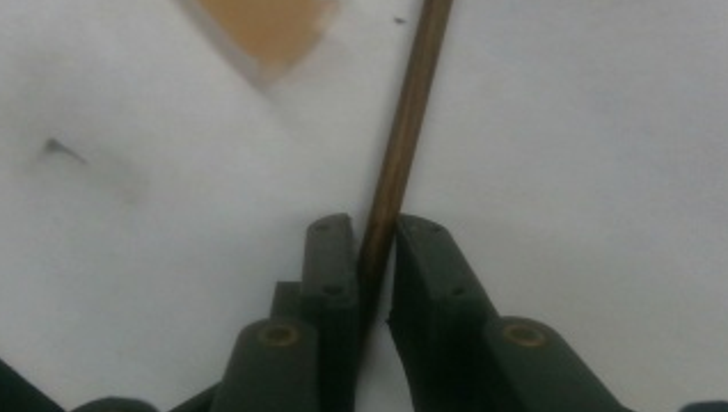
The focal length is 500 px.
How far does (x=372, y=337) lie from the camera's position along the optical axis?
11.1cm

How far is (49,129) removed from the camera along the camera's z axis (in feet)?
0.334

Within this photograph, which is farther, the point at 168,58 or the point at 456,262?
the point at 168,58

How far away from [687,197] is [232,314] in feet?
0.346

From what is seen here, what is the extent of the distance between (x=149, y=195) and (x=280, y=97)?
35 millimetres

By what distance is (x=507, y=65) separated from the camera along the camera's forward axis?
110mm

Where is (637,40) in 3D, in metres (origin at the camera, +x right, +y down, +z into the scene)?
(0.059, -0.036, 0.112)

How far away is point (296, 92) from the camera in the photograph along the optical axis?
10.6 centimetres

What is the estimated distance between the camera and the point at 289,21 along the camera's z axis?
0.294ft

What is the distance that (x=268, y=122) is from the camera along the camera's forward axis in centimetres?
10.6

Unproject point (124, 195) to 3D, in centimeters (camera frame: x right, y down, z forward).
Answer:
(-5.2, -0.2, 10.5)

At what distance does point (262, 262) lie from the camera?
10.9 centimetres

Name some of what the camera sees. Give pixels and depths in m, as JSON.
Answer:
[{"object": "chopstick", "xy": [406, 140], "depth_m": 0.108}]

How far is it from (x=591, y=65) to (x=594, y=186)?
26 millimetres

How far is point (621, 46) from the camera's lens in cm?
11.2

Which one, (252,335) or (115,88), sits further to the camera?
(115,88)

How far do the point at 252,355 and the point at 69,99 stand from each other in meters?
0.075
